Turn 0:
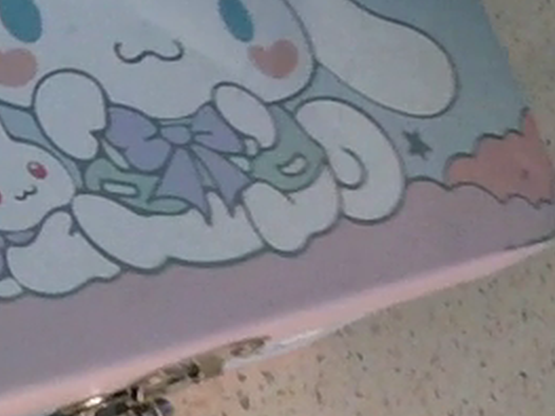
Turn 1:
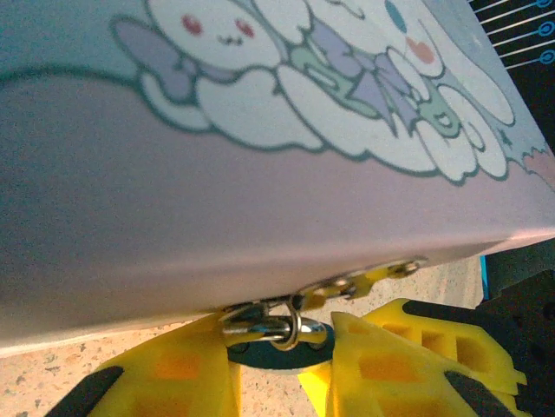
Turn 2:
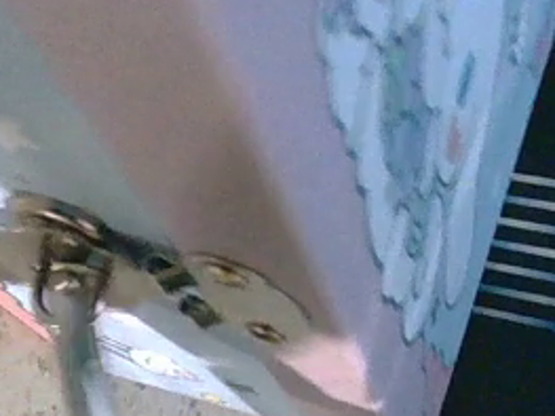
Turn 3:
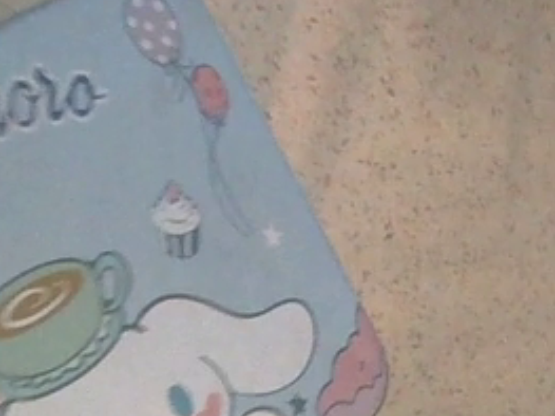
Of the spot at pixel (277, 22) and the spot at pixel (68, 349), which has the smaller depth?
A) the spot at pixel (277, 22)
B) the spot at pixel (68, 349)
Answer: B
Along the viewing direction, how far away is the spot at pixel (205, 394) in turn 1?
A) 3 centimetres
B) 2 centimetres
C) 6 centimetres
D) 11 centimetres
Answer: C
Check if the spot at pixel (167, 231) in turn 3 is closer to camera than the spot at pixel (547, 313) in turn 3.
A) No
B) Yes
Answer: B
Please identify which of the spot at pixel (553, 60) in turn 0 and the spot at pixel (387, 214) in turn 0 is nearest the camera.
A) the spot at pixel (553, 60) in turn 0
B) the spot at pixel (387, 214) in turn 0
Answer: B
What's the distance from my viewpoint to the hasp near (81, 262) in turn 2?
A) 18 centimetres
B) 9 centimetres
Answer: B
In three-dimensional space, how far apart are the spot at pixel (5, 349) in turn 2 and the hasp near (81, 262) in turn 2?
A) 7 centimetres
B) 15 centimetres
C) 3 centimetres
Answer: A
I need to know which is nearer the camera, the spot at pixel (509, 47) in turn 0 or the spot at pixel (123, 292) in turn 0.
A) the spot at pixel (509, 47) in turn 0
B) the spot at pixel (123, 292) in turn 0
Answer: B
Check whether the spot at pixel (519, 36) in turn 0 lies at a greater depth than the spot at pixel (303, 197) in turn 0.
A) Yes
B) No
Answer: A
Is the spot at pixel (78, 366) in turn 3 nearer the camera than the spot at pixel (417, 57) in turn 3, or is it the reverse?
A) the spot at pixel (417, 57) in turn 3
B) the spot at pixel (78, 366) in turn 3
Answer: B
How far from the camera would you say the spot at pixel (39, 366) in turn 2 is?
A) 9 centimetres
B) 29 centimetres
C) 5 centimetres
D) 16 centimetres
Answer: D
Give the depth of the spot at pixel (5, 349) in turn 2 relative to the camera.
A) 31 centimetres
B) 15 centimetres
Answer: B
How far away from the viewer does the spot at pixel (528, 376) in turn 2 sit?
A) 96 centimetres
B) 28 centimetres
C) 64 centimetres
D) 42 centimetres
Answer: C
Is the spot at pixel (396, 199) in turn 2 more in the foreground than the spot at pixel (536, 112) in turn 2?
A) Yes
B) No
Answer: A
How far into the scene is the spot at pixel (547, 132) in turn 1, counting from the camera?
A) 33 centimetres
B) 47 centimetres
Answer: B
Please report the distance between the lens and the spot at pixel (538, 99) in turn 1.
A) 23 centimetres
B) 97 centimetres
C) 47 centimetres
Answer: C
